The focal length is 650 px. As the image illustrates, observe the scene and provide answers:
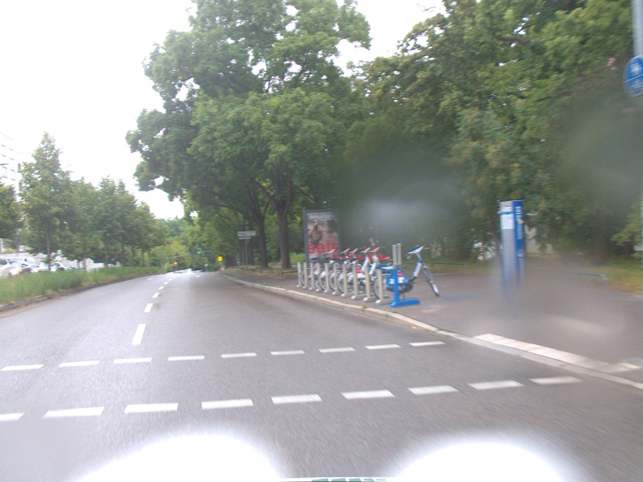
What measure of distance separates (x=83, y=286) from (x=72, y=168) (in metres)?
5.37

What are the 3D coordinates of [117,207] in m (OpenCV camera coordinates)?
(-15.17, -2.41, 48.56)

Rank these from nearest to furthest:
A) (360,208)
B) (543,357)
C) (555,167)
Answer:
(543,357) < (555,167) < (360,208)

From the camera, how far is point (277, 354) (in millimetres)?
8858

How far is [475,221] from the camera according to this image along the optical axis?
22.6 metres

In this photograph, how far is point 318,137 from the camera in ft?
80.1

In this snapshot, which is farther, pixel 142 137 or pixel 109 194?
pixel 109 194

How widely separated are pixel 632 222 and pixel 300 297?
8.86 metres

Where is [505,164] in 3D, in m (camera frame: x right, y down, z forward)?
(5.09, -2.03, 17.90)

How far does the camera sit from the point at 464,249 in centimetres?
2536

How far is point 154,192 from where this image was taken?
136 ft

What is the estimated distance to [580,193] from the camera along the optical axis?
17315 mm

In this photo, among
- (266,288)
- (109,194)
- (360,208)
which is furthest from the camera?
(109,194)

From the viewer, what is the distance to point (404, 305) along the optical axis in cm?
1321

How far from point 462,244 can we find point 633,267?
6684mm

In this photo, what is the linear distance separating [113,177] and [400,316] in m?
48.6

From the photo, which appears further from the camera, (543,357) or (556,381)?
(543,357)

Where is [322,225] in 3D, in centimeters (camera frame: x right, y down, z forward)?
(3, -58, 2508)

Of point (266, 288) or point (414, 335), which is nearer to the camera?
point (414, 335)

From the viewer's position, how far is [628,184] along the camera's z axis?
19672 mm

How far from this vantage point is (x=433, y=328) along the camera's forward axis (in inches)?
417

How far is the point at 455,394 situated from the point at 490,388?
0.44 m

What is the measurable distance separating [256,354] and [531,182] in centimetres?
1175
